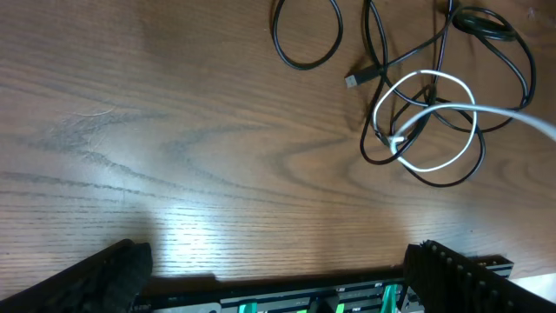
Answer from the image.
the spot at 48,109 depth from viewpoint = 23.8 centimetres
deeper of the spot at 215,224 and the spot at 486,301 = the spot at 215,224
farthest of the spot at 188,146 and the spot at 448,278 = the spot at 188,146
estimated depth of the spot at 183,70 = 26.9 centimetres
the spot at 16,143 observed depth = 23.7 centimetres
